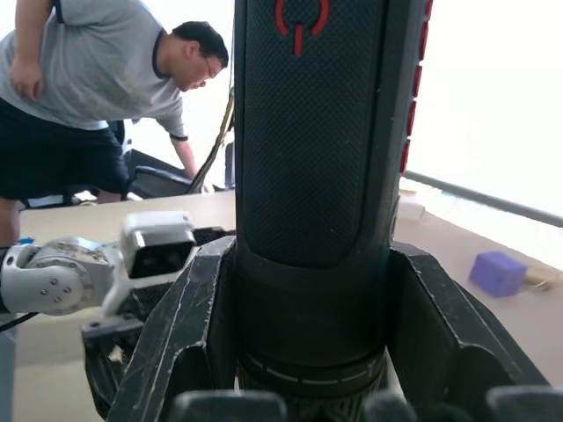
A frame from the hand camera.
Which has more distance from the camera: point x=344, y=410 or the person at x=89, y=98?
the person at x=89, y=98
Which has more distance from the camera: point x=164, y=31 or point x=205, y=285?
point x=164, y=31
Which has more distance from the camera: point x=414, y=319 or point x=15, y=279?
point x=15, y=279
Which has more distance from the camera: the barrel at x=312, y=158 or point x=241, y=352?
point x=241, y=352
